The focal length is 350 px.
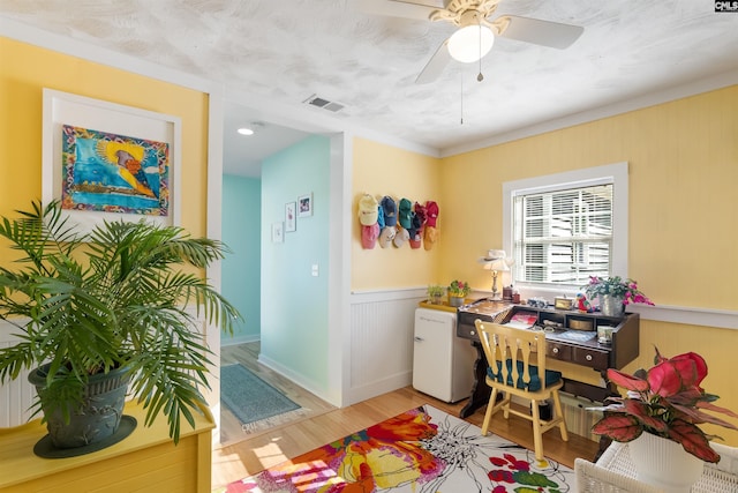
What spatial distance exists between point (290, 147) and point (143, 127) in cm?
183

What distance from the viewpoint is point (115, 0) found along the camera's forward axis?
1590mm

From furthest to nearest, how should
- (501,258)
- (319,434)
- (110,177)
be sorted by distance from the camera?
(501,258) → (319,434) → (110,177)

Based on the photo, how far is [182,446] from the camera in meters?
1.47

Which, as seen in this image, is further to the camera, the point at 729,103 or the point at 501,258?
the point at 501,258

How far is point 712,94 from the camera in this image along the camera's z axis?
223 centimetres

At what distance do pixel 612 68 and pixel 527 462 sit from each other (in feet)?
8.32

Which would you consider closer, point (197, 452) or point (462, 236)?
point (197, 452)

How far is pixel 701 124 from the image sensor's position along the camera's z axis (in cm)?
226

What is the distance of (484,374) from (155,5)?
11.0ft

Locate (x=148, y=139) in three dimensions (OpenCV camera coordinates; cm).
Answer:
(-133, -64, 208)

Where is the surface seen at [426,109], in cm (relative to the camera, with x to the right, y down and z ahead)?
(45, -109, 276)

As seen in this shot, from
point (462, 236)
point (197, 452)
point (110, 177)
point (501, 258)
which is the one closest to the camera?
point (197, 452)

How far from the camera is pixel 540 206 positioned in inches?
123

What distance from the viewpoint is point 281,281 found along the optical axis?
398 cm

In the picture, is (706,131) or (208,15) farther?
(706,131)

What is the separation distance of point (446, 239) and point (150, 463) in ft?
10.2

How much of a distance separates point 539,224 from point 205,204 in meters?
2.75

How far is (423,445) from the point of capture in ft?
8.04

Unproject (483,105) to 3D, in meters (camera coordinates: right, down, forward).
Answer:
(0.88, -1.09, 2.68)

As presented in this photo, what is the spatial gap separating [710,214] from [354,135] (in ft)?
8.58

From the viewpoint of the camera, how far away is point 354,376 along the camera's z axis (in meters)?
3.12

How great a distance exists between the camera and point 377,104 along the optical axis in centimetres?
270
